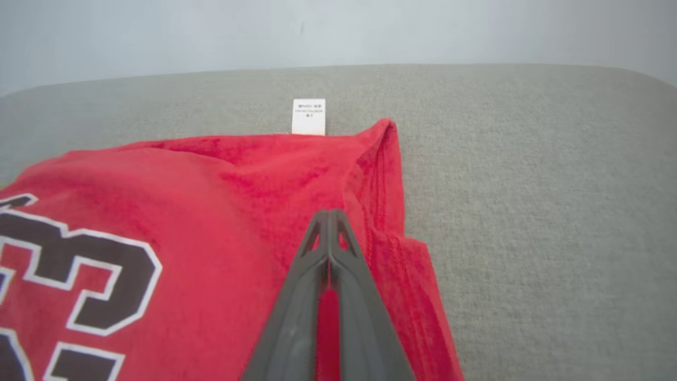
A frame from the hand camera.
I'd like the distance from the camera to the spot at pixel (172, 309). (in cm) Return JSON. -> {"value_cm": 12.2}
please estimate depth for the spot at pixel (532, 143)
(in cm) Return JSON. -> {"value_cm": 19.5}
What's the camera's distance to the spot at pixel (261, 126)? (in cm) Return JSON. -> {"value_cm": 23.2}
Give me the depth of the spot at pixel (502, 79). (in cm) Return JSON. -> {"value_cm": 27.0}
